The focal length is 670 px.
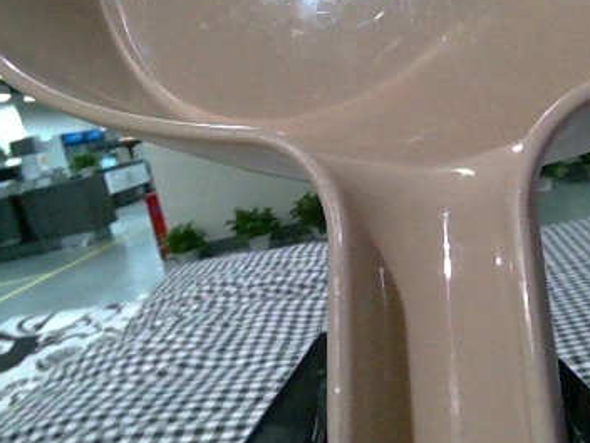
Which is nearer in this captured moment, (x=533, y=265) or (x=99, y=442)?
(x=533, y=265)

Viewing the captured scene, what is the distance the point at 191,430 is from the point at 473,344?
67.5 centimetres

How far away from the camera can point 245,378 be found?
82.8 centimetres

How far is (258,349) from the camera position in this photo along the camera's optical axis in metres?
0.909

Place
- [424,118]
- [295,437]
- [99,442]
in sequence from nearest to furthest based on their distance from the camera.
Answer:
[295,437] < [424,118] < [99,442]

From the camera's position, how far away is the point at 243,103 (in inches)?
7.18

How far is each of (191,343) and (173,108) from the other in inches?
33.79

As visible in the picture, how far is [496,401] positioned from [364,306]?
21mm

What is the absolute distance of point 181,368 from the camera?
922 mm

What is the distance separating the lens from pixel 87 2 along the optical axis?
20.3cm

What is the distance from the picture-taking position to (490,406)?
0.270 feet

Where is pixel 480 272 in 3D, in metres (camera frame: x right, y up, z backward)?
(0.025, -0.007, -0.090)

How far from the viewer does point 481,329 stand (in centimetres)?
8.7

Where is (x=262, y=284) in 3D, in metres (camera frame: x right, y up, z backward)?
(-0.057, -0.115, -1.239)

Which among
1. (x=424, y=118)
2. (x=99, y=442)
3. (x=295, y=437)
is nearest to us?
(x=295, y=437)

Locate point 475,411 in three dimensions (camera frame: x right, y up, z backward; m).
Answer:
(0.023, -0.024, -0.083)

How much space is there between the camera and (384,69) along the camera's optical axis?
172mm

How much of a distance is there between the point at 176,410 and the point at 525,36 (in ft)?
2.295

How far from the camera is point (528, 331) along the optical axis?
8.1 centimetres

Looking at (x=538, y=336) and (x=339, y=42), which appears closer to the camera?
(x=538, y=336)

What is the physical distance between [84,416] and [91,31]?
0.728m

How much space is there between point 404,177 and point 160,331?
105.9 cm
